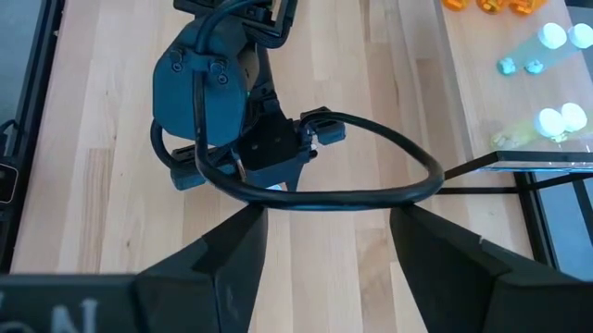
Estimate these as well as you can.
Input: If a perception system reported the small bottle located at [547, 41]'s side relative to the gripper in the camera view without error, which side would it report, right or left?
(A) right
(B) left
Output: (A) right
Input: If a horizontal line sweeps up the photo from its bottom edge, which would it touch first, the small bottle located at [547, 41] or the white round cap located at [573, 112]?
(A) the small bottle
(B) the white round cap
Output: (B) the white round cap
Input: Which side, left or right, should the arm veer to avoid clipping the small bottle located at [547, 41]?
(A) right
(B) left
Output: (B) left
